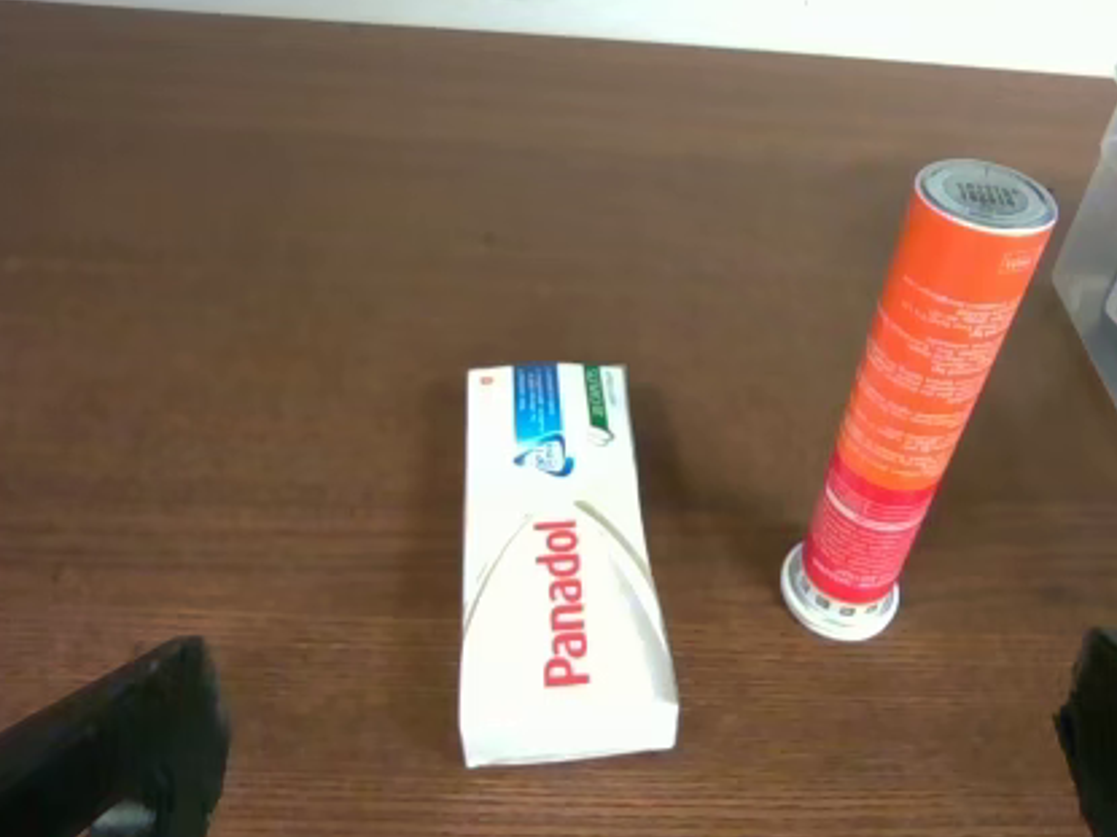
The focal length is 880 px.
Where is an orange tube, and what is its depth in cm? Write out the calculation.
Position in the image: (921, 386)
Edge pixels: (854, 380), (968, 420)
Size in the image = √((968 − 854)² + (420 − 380)²) = 121 px
True size ≈ 2.7 cm
Depth = focal length × true size ÷ size in the image = 880 × 2.7 ÷ 121 = 19.6 cm
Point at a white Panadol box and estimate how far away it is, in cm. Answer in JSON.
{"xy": [566, 566], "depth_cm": 22.6}
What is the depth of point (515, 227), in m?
0.394
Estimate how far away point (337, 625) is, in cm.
24.0
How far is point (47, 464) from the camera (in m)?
0.273
